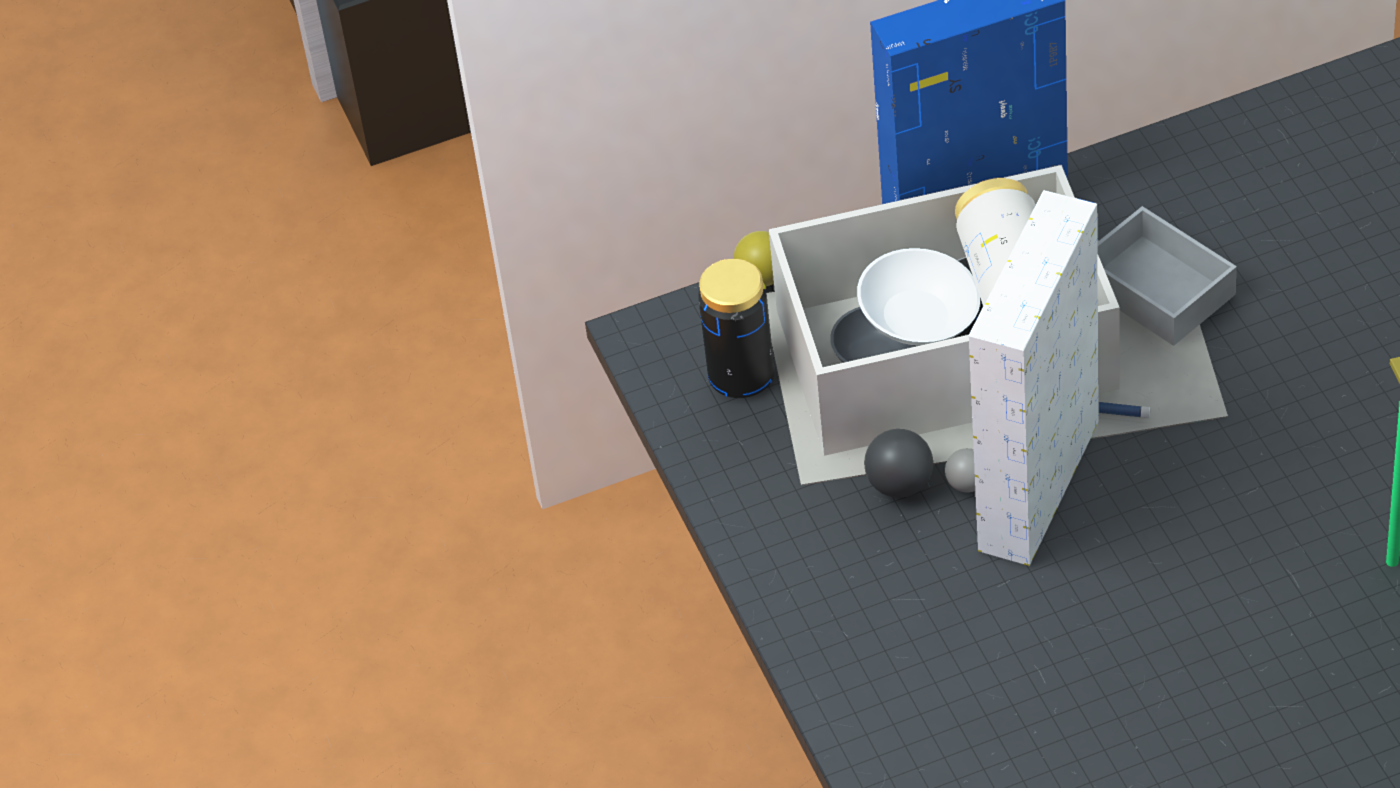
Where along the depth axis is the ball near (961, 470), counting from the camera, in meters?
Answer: 3.66 m
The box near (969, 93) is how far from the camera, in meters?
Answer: 3.75 m
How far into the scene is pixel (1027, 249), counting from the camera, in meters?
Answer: 3.47 m
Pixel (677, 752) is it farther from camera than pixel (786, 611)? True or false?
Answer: true
